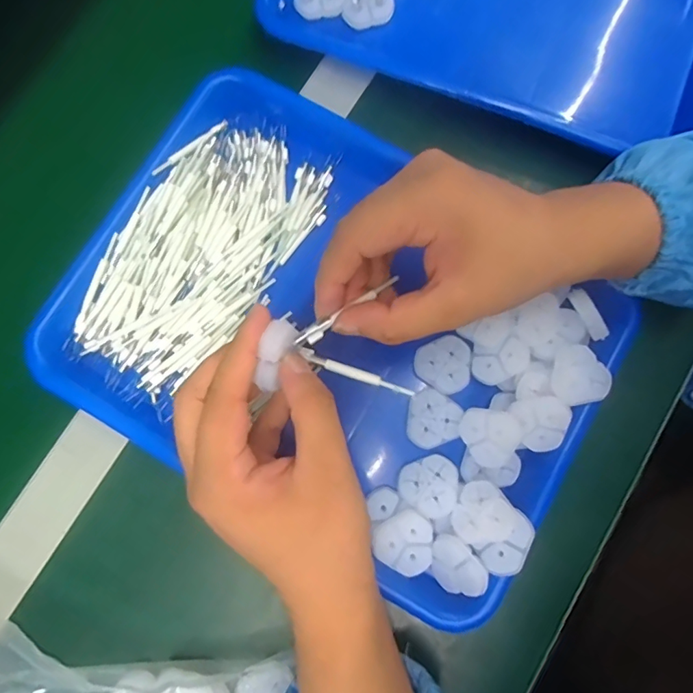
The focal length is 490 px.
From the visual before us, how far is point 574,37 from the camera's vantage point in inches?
14.76

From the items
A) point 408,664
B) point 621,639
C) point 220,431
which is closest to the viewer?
point 220,431

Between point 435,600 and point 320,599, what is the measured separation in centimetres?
9.4

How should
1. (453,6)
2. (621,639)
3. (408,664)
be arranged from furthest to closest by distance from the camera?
(453,6) > (621,639) > (408,664)

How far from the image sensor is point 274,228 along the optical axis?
0.34 m

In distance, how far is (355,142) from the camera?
334mm

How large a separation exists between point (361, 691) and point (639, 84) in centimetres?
43.6

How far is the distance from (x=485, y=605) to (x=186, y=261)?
0.28 m

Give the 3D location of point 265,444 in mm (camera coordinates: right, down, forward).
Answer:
(-46, 56, 280)

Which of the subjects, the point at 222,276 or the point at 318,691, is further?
the point at 222,276

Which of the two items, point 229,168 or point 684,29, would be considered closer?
point 229,168

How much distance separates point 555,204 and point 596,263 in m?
0.04

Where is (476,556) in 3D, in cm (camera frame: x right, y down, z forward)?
(7.6, 12.2, 28.7)

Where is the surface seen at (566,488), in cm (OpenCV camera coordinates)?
(15.5, 10.0, 34.6)

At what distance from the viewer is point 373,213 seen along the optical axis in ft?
0.73

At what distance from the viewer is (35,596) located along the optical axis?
31.3 cm

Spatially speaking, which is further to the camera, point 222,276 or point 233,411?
point 222,276

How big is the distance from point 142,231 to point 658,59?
397mm

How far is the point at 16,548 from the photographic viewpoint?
0.33 m

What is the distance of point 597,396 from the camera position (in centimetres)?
29.5

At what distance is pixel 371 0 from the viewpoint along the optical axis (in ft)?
1.18

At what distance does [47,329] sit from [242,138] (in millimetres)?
183

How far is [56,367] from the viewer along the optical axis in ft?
1.01
